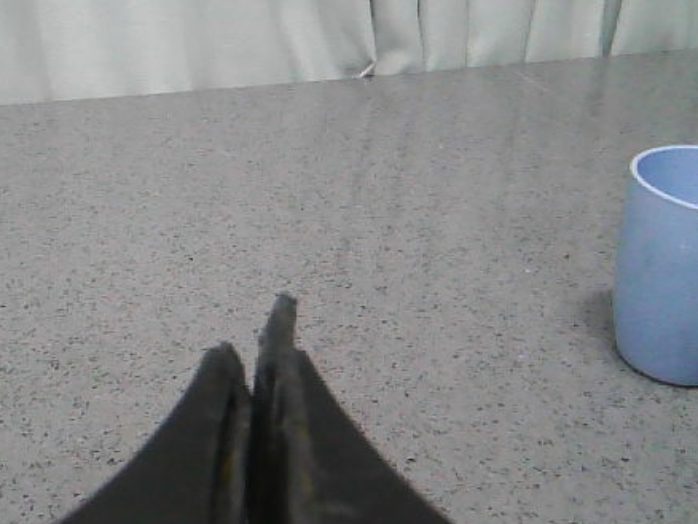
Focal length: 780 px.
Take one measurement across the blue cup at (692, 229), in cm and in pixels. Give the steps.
Physical span ≈ 12.2 cm
Opposite edges: (692, 145), (692, 386)
Span in pixels = 386 - 145 = 241 px
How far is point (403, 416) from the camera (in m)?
0.384
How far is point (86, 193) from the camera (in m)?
0.608
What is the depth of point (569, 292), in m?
0.479
